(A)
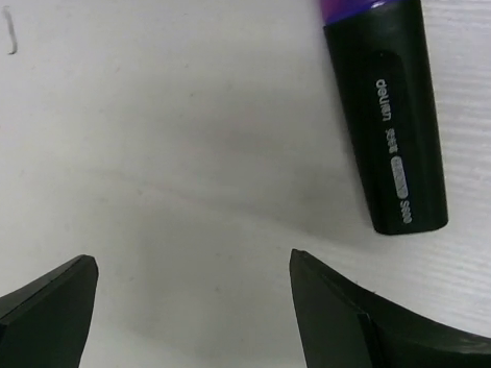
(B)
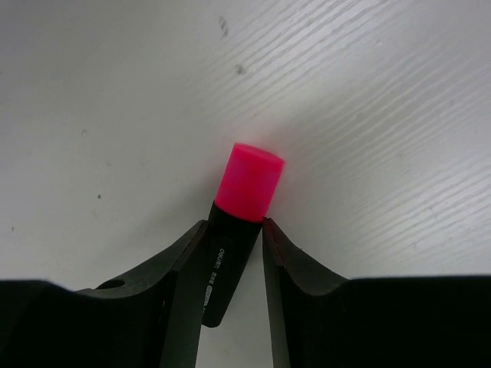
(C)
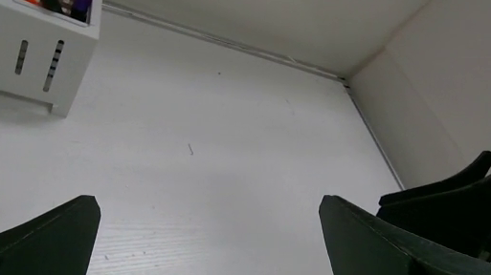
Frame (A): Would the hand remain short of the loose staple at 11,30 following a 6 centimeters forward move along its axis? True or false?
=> True
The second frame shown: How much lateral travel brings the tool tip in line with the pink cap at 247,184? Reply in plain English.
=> Approximately 0.5 centimeters right.
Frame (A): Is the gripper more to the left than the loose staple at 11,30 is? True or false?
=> False
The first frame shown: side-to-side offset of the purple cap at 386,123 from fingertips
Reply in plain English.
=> Roughly 6.1 centimeters right for the purple cap at 386,123.
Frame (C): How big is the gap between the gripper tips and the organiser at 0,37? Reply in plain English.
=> I estimate 32.7 centimeters.
